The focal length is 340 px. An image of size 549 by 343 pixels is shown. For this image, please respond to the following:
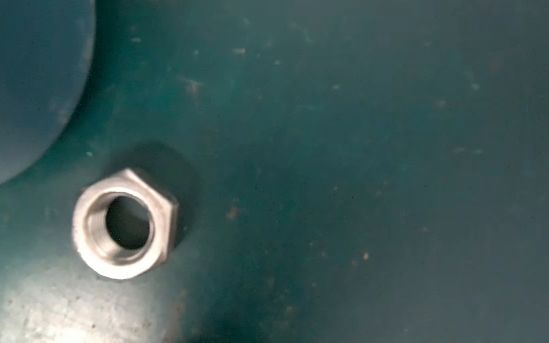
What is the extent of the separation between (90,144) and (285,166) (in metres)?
0.054

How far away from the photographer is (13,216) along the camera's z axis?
8.3cm

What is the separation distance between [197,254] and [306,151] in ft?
0.131

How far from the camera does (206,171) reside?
0.301 ft

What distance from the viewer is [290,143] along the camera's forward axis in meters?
0.096

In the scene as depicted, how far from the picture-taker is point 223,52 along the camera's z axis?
0.305 feet

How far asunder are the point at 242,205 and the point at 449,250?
0.190ft

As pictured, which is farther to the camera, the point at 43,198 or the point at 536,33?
the point at 536,33

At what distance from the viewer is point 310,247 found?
96 mm

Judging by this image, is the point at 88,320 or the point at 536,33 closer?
the point at 88,320

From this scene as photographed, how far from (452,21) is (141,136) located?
86 mm

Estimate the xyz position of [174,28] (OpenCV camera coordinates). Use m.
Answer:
(-0.027, -0.035, 0.091)

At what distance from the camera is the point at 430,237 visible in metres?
0.102

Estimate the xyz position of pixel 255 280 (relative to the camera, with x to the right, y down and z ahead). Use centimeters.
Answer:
(-0.6, 2.9, 9.4)

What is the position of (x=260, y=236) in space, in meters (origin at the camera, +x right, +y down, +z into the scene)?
(-0.004, 0.017, 0.094)

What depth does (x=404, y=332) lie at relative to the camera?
0.100 m

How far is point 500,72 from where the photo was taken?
4.13 inches

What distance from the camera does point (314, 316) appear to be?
0.316ft

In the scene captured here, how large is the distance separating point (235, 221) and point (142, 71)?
1.80 inches
